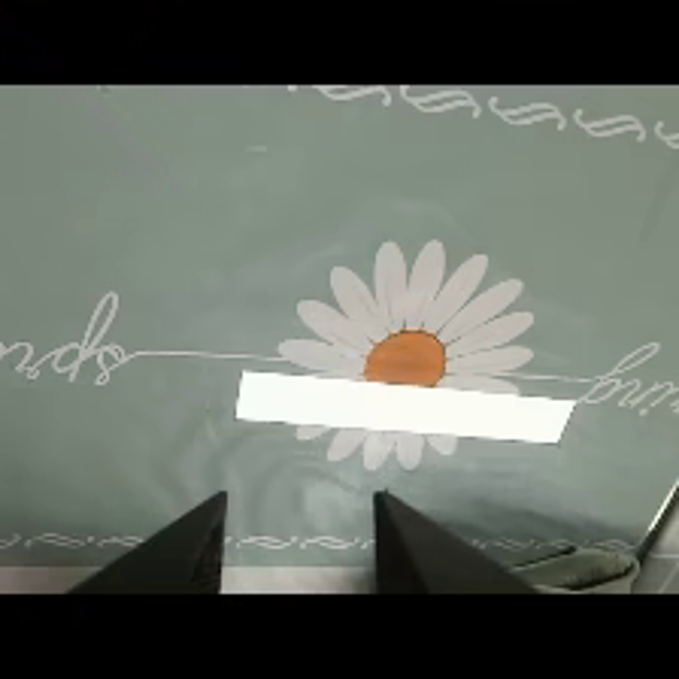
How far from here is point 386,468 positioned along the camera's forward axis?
0.361 m

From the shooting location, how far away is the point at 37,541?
0.352 meters

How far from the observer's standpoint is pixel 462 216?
0.954 ft

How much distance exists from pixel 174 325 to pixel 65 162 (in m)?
0.078

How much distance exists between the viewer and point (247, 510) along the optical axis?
0.364 metres

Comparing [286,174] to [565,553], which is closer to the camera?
[286,174]

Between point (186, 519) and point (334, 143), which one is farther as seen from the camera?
point (334, 143)

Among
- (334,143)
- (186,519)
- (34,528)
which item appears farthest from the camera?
(34,528)

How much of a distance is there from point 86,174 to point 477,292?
0.565ft

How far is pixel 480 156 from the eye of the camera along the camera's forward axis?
0.278 m

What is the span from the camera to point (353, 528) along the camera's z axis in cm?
38.2

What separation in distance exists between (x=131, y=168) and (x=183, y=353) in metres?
0.083

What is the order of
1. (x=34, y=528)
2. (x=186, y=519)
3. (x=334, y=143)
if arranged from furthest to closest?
(x=34, y=528), (x=334, y=143), (x=186, y=519)

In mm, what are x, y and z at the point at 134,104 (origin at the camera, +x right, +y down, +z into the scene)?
(-57, -98, 248)

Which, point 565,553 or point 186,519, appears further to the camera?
point 565,553

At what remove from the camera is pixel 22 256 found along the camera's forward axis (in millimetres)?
270

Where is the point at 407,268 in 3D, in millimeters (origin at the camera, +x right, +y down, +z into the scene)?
(49, -48, 301)

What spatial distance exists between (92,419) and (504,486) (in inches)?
8.64

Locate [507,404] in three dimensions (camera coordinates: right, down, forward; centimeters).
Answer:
(10.7, 1.3, 34.8)

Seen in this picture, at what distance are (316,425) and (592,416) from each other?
0.144 metres

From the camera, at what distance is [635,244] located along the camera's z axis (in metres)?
0.308

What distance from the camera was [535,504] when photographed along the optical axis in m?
0.390

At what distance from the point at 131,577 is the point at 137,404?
0.615 ft
